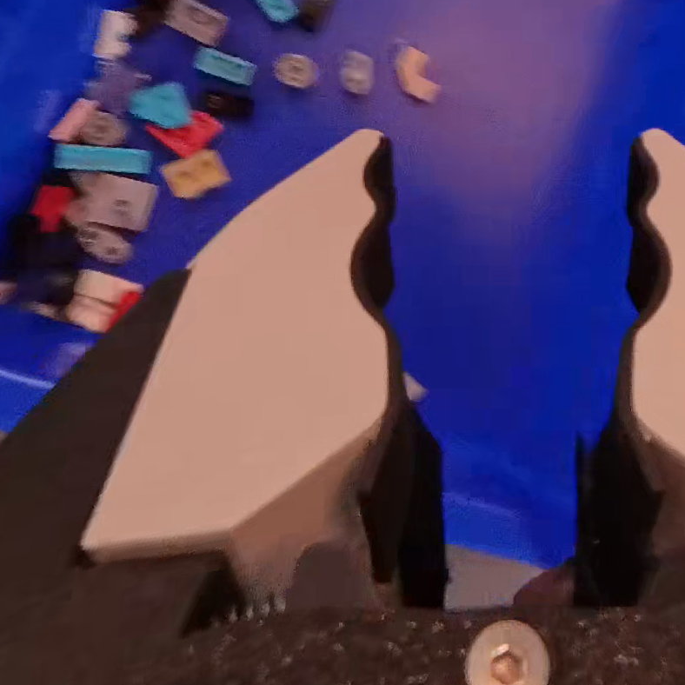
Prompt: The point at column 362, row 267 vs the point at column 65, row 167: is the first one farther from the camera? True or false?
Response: False

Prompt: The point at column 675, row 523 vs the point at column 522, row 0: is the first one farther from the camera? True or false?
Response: False

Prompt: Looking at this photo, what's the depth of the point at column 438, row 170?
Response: Approx. 0.257 m

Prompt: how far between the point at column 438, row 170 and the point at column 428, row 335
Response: Approx. 0.062 m

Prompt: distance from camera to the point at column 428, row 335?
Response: Approx. 0.266 m

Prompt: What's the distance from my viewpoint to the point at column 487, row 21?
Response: Approx. 0.248 m

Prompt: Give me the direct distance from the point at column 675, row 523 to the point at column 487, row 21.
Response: Approx. 0.228 m

